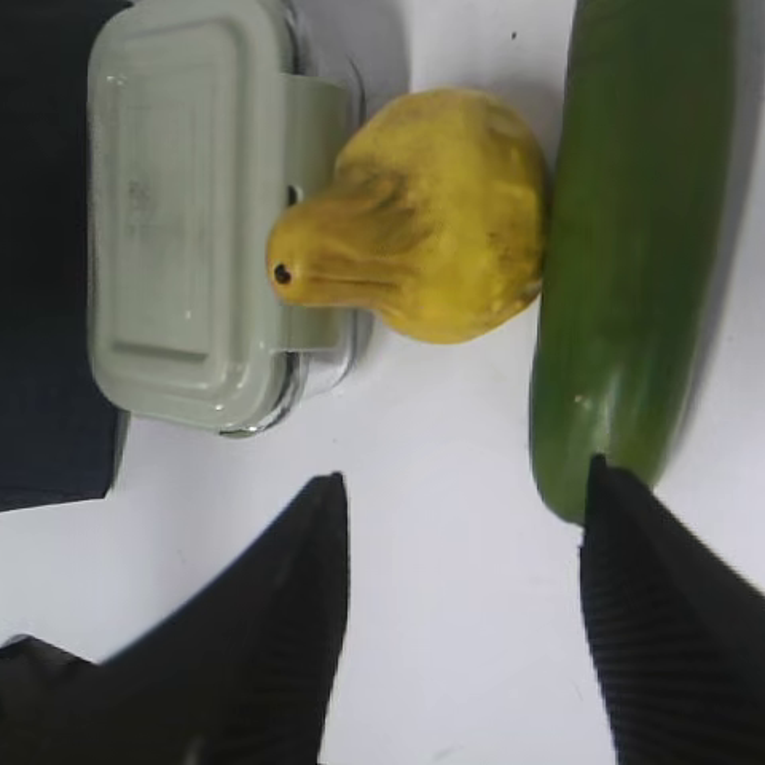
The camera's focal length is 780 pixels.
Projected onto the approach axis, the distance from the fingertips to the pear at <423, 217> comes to 10.0 cm.
